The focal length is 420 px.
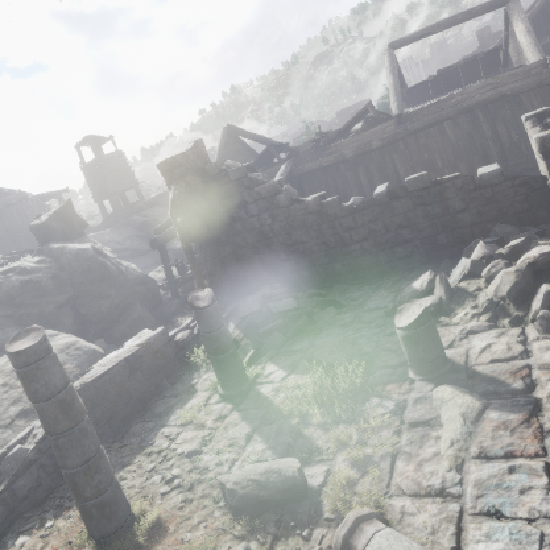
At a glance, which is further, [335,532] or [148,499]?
[148,499]

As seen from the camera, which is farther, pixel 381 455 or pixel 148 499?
pixel 148 499

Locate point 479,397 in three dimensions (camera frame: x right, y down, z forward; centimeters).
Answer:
(274, 165, 632)

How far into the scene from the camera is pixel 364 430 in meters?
6.60

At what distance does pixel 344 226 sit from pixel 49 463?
9.18 m

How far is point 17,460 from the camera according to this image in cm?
724

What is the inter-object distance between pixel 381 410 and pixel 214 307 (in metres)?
3.59

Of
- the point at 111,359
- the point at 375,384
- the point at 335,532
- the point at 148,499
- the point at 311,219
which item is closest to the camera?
the point at 335,532

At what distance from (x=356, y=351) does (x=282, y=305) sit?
298 centimetres

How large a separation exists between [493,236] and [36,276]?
1524 cm

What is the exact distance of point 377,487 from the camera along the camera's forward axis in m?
5.52

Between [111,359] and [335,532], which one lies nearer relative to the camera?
[335,532]

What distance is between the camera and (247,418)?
7.99m

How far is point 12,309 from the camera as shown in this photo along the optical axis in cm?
1533

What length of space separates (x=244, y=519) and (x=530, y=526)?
307 cm

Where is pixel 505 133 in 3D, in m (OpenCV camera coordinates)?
(7.88, -4.96, 15.53)

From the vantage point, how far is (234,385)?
8.85m

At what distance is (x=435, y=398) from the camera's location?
6.58m

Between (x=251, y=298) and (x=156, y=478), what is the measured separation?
5899 mm

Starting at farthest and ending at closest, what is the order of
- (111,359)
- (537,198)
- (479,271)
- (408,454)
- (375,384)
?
1. (537,198)
2. (111,359)
3. (479,271)
4. (375,384)
5. (408,454)

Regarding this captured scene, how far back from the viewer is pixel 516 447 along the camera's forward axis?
17.8 feet

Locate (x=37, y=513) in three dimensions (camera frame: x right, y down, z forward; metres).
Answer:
(-4.07, 4.06, 6.99)

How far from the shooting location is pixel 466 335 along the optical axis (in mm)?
7998
